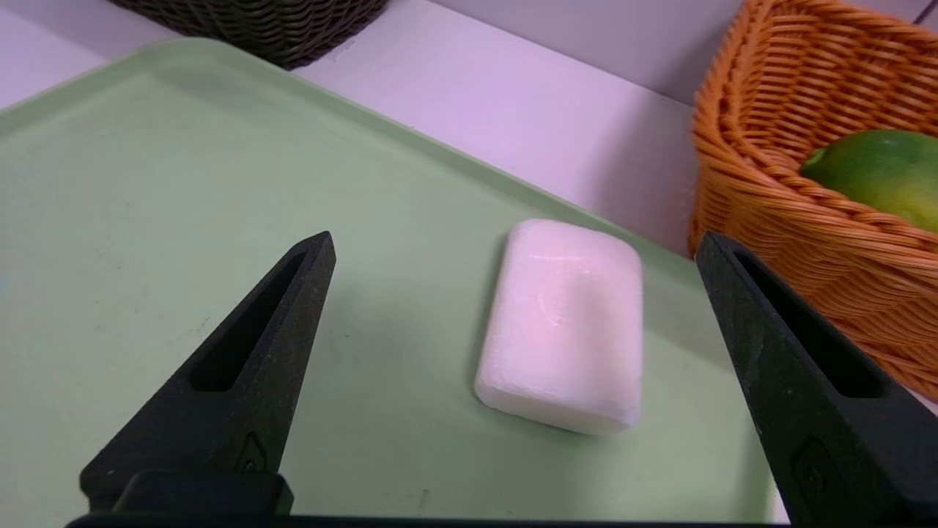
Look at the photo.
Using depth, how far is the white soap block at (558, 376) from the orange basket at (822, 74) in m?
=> Just about 0.251 m.
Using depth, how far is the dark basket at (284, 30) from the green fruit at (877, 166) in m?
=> Just about 0.311 m.
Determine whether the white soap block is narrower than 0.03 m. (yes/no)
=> No.
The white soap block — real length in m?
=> About 0.085 m.
